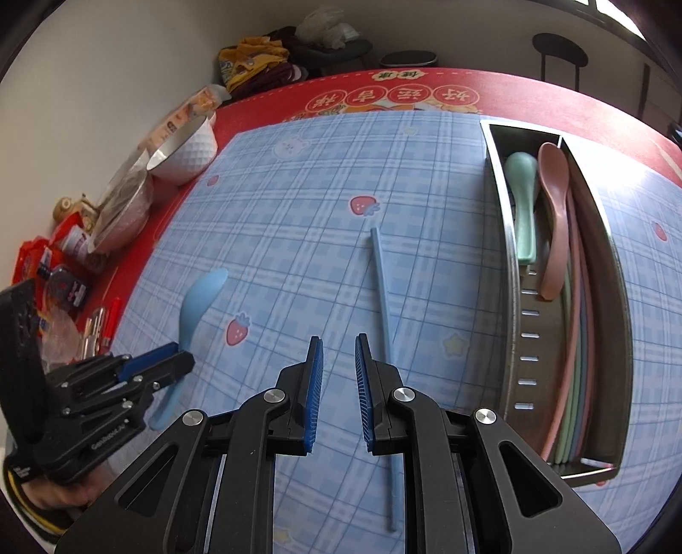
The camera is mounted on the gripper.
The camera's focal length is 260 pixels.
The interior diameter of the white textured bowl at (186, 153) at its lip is 0.139 m.
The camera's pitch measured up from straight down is 33 degrees.
